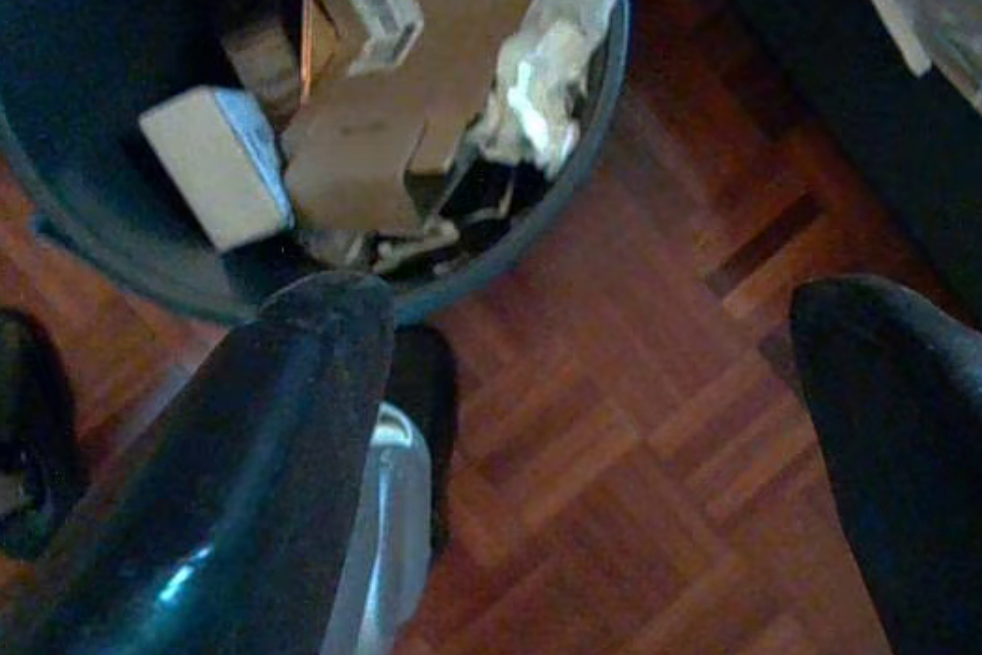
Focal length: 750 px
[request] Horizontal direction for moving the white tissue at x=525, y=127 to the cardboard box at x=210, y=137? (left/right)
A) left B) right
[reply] A
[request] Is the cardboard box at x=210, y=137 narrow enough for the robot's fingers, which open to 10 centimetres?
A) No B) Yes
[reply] B
